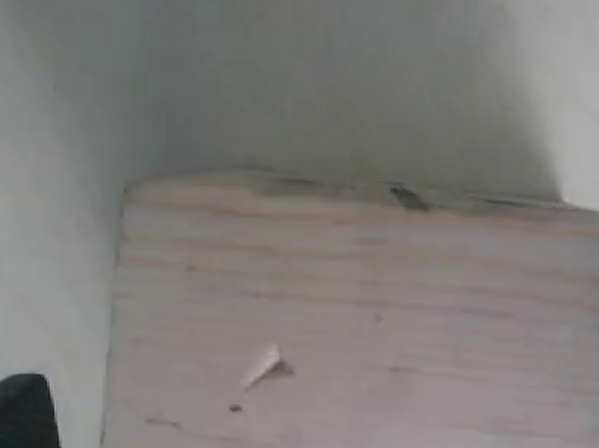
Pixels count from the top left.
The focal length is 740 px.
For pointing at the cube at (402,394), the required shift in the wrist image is up.
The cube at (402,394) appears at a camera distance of 0.09 m.
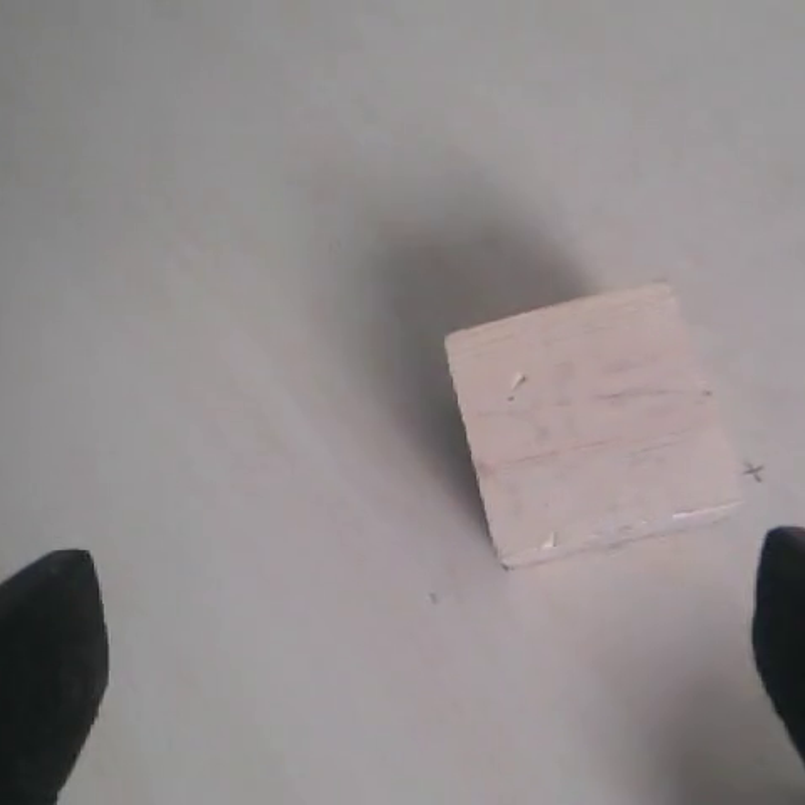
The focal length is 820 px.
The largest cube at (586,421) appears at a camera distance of 0.27 m.
